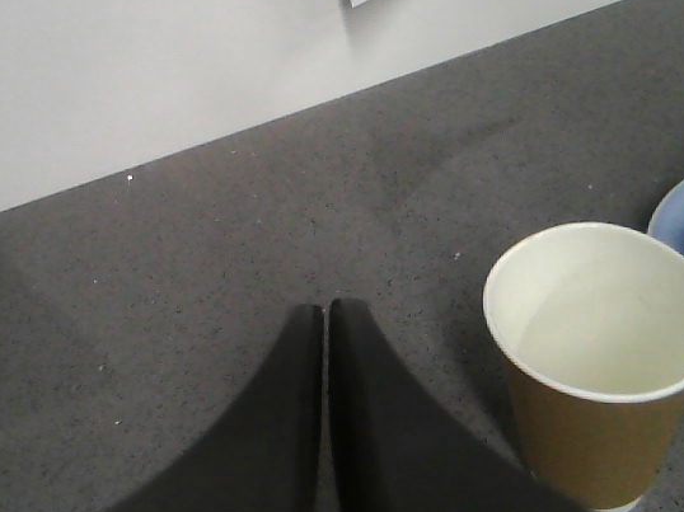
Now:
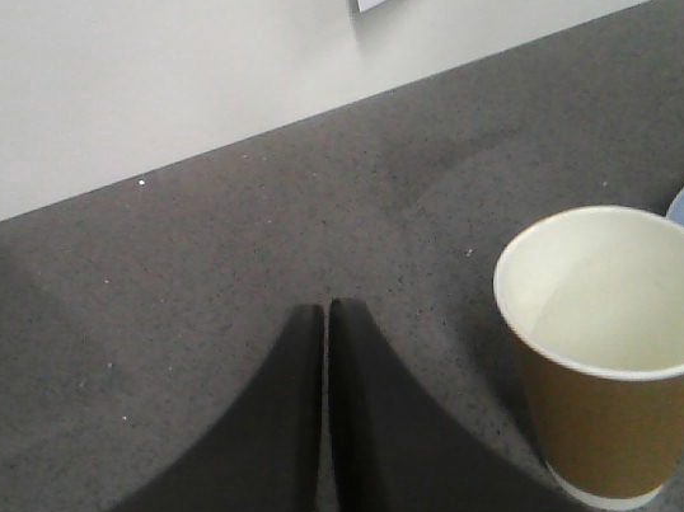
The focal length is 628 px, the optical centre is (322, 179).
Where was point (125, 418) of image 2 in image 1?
[117, 423]
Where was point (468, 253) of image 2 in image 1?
[456, 256]
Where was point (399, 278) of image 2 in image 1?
[388, 281]
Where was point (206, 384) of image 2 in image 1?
[198, 388]
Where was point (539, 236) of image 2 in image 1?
[527, 254]
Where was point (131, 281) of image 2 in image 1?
[121, 281]
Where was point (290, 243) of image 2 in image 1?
[280, 243]
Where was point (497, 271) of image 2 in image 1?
[487, 287]
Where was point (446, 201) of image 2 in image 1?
[435, 202]
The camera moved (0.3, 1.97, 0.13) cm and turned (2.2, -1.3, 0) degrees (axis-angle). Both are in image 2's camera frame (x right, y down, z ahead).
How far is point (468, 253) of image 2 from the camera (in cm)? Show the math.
Match in image 1: (456, 256)
Lens distortion: small
Corrected for the turn = (456, 256) rotated by (-2.2, 1.3, 0) degrees = (472, 281)
Shift in y = 281 − 253 = 28 px
Pixels from centre = 281 − 179 = 102 px
Depth = (focal length × move down − pixels from centre × move ahead) / shift = (628 × 1.97 − 102 × 0.13) / 28 = (1237.16 − 13.26) / 28 = 1223.9 / 28 = 43.7 cm
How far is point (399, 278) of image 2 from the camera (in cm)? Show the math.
Match in image 1: (388, 281)
Lens distortion: small
Corrected for the turn = (388, 281) rotated by (-2.2, 1.3, 0) degrees = (403, 306)
Shift in y = 306 − 278 = 28 px
Pixels from centre = 306 − 179 = 127 px
Depth = (focal length × move down − pixels from centre × move ahead) / shift = (628 × 1.97 − 127 × 0.13) / 28 = (1237.16 − 16.51) / 28 = 1220.65 / 28 = 43.6 cm
